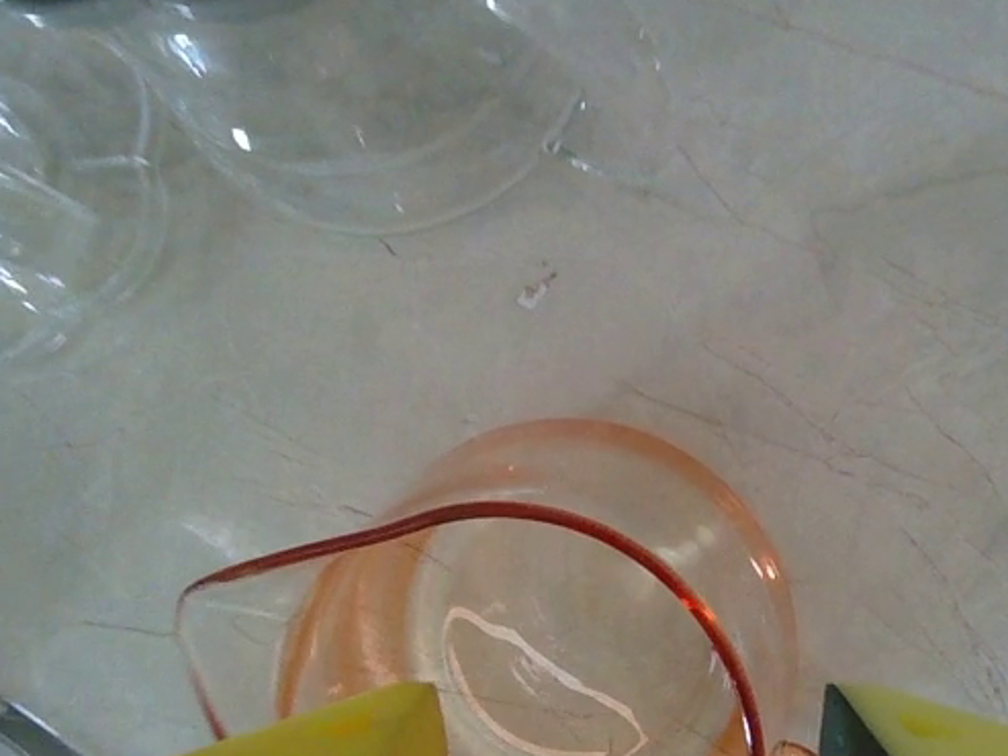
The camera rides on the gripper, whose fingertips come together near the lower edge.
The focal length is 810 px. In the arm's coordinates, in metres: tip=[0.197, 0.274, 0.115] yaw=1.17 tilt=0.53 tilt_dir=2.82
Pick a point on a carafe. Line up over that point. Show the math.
Carafe: pixel (571, 642)
Where the gripper would land: (653, 599)
Offset right in the picture ≈ -0.019 m
Offset up in the picture ≈ -0.010 m
Picture right, in the arm's axes = (cos(yaw), sin(yaw)) = (cos(1.17), sin(1.17)) = (0.390, 0.921)
Picture up, in the arm's axes = (-sin(yaw), cos(yaw)) = (-0.921, 0.390)
Move = offset right * picture right + offset up * picture up = -0.019 * (0.390, 0.921) + (-0.010) * (-0.921, 0.390) = (0.002, -0.021) m
New position = tip + move = (0.197, 0.274) + (0.002, -0.021) = (0.199, 0.253) m
Distance to move = sqrt(0.002^2 + (-0.021)^2) = 0.021 m
Already lined up (within 0.02 m)? 0.021 >= 0.02, so no
